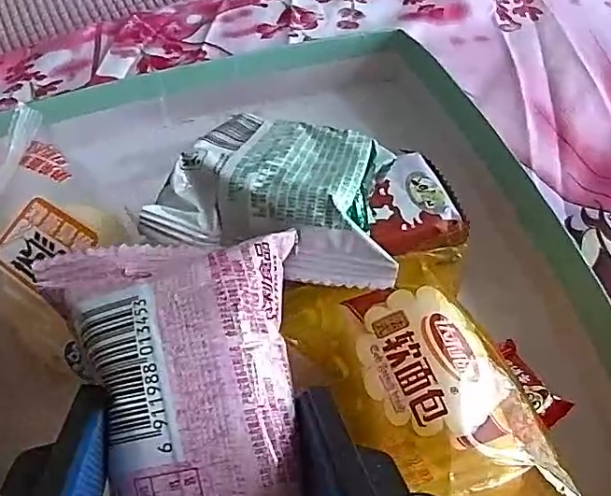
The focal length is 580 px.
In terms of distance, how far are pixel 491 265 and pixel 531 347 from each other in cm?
3.7

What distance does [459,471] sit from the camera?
0.412ft

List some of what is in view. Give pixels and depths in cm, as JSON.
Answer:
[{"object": "yellow bread packet", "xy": [430, 386], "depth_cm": 13.3}, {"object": "shallow green-rimmed box", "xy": [563, 279], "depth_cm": 19.5}, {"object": "pale green packet", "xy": [280, 171], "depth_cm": 16.3}, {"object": "barcode", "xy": [125, 377], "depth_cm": 10.6}]

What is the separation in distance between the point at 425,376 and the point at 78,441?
82 millimetres

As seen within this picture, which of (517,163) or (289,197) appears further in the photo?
(517,163)

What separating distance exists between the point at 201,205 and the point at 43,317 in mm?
57

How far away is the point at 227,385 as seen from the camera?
106mm

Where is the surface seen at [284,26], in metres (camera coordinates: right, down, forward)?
(-0.009, -0.130, 0.321)

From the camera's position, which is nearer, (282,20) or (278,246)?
(278,246)

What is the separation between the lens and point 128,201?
236mm

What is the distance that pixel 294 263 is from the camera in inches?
5.81

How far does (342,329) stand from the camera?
5.75 inches

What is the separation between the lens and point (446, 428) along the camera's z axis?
0.422ft

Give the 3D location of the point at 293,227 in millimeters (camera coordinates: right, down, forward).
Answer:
(-3, -5, 150)

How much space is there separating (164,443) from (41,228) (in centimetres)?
9.1

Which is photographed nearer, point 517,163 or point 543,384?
point 543,384

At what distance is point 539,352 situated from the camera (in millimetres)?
189

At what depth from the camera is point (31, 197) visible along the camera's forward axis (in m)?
0.165
